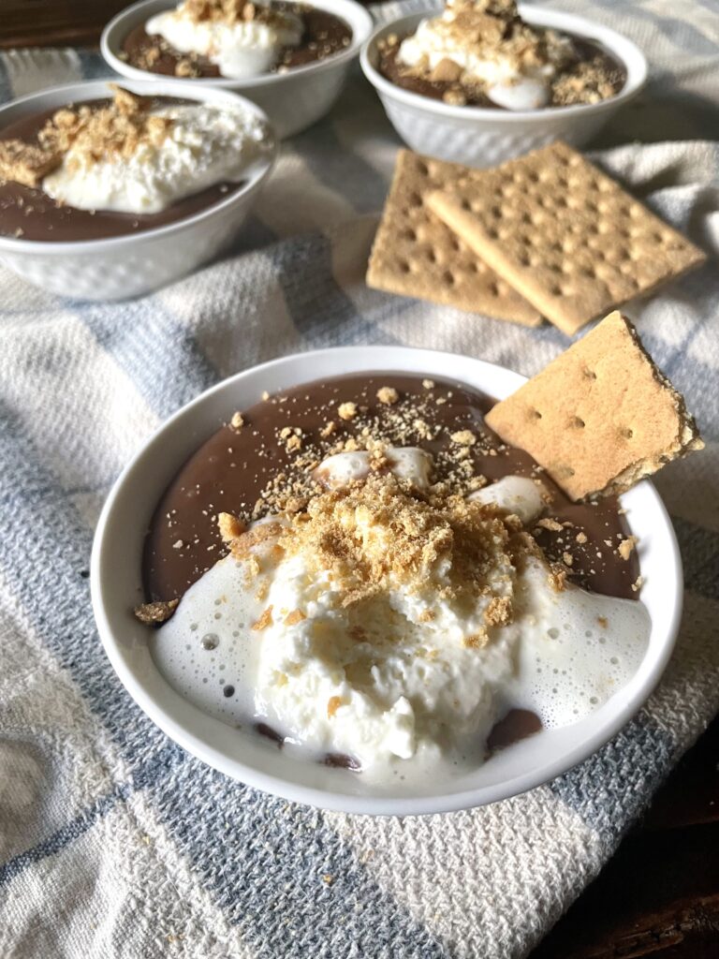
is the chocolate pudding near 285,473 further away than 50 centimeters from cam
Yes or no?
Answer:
No
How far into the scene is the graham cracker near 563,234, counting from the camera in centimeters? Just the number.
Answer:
37.5
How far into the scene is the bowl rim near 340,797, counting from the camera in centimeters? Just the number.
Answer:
23.9
